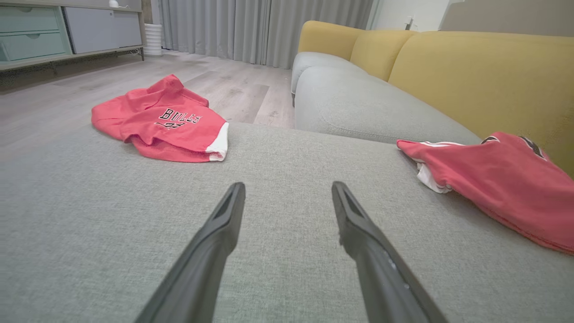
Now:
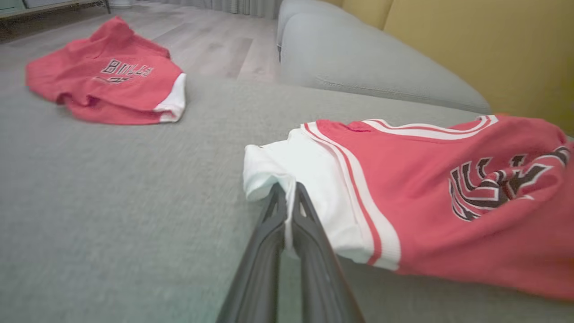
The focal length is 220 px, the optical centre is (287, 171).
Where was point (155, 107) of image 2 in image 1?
[206, 149]
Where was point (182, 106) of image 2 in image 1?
[226, 148]
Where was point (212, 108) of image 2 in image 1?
[248, 150]
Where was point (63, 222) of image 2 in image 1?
[142, 236]
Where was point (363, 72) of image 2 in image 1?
[371, 120]
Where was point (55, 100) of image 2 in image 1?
[124, 139]
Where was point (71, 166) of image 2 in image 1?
[143, 193]
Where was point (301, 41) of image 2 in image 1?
[315, 91]
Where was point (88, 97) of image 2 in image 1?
[152, 138]
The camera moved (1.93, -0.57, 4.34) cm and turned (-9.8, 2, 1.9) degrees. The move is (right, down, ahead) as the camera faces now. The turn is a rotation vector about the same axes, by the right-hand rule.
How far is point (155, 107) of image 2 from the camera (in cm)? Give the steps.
Same point in image 1: (206, 149)
Lens distortion: small
Corrected for the turn = (206, 149) rotated by (9.8, -2, -1.9) degrees = (193, 112)
Disparity in x = 193 - 155 = 38 px
Pixels from centre = 193 - 287 = -94 px
Depth = (focal length * move right - pixels from centre * move ahead) / disparity = (220 * 1.93 - (-94) * 4.34) / 38 = (424.6 - (-407.96)) / 38 = 832.56 / 38 = 21.9 cm
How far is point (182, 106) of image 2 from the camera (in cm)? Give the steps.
Same point in image 1: (226, 148)
Lens distortion: small
Corrected for the turn = (226, 148) rotated by (9.8, -2, -1.9) degrees = (214, 111)
Disparity in x = 214 - 182 = 32 px
Pixels from centre = 214 - 287 = -73 px
Depth = (focal length * move right - pixels from centre * move ahead) / disparity = (220 * 1.93 - (-73) * 4.34) / 32 = (424.6 - (-316.82)) / 32 = 741.42 / 32 = 23.2 cm
